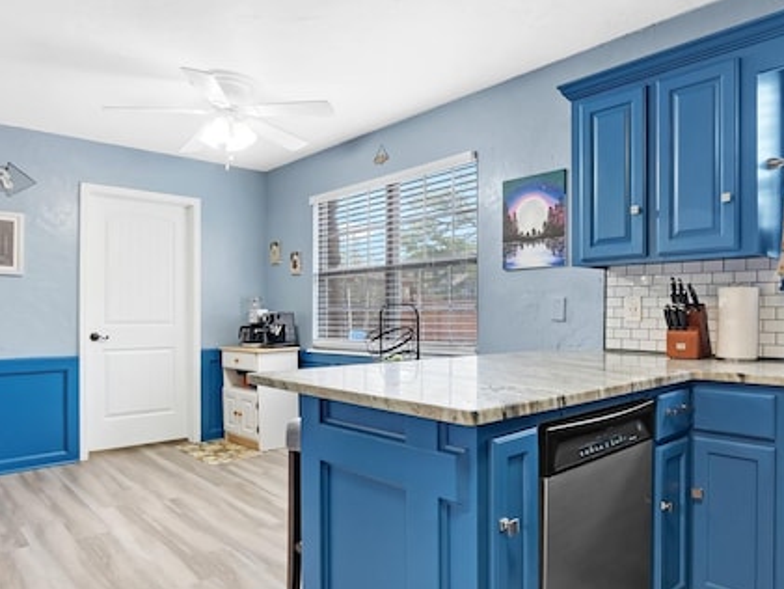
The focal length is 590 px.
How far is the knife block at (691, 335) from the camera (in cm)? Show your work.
Endpoints: (692, 307), (692, 359)
True span ≈ 21.2 cm
Apparent span = 359 - 307 = 52 px
Distance = focal length * true span / apparent span = 590 * 21.2 / 52 = 240.5 cm
